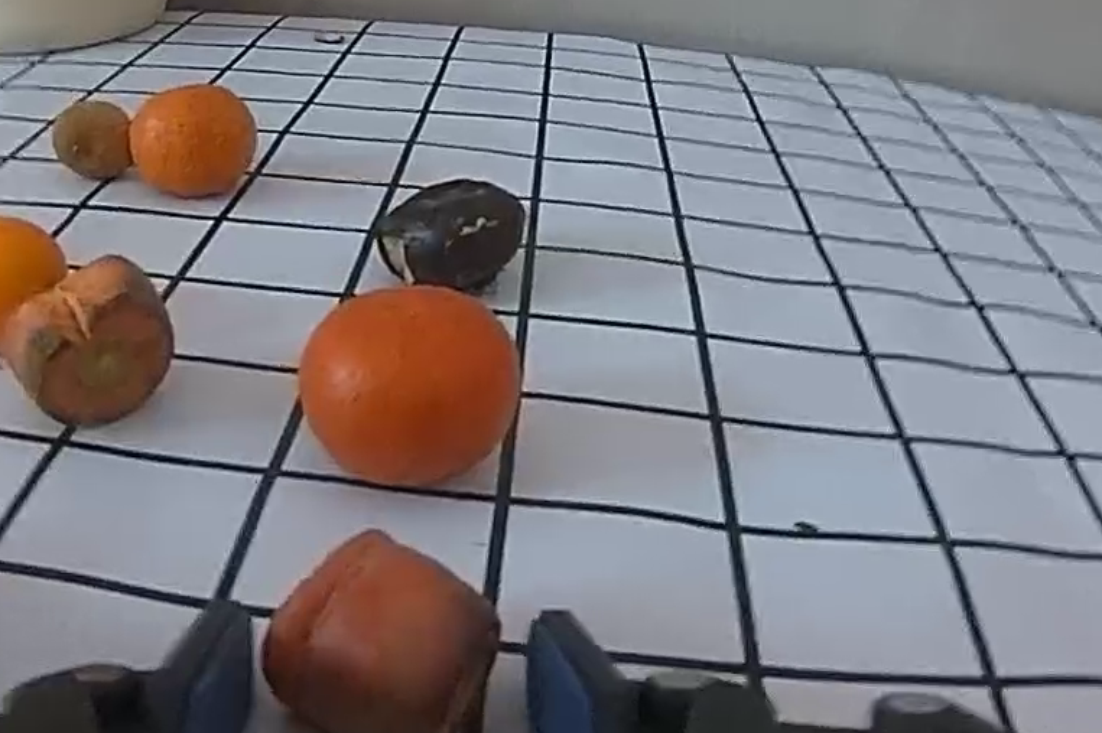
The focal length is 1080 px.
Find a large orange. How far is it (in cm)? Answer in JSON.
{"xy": [409, 384], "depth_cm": 20.1}
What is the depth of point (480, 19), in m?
0.569
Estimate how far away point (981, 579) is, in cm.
19.6
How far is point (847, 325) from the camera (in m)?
0.288
